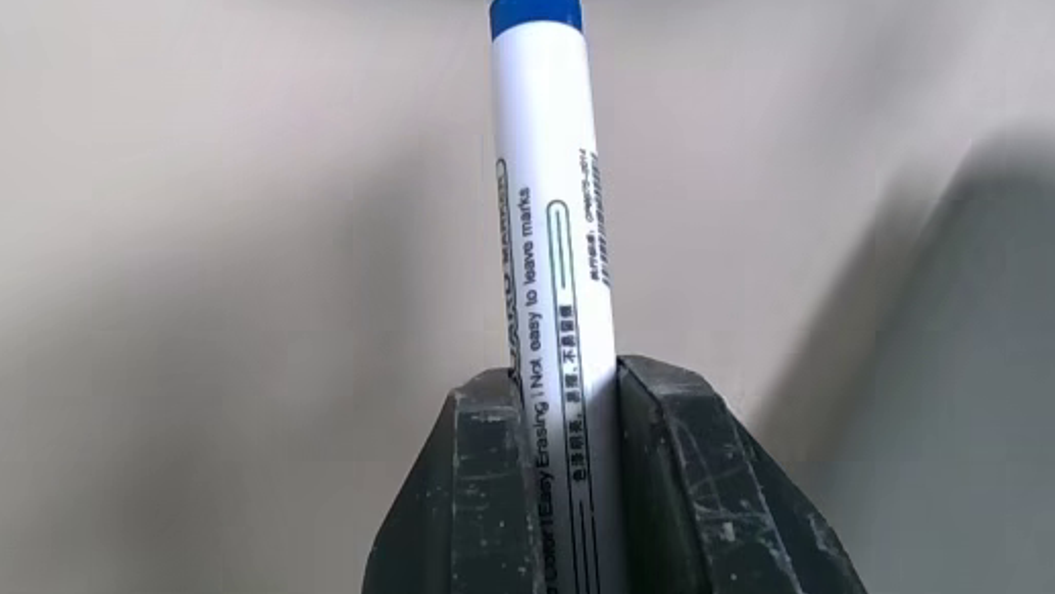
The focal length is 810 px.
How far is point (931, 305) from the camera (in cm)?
17.8
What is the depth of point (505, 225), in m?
0.10
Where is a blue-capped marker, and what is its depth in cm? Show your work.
Pixel: (549, 174)
Endpoints: (518, 387), (615, 378)
Size in the image = √((615 - 518)² + (387 - 378)²) = 97 px
Actual size ≈ 1.1 cm
Distance = focal length × actual size / size in the image = 810 × 1.1 / 97 = 9.2 cm
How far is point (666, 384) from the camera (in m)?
0.09
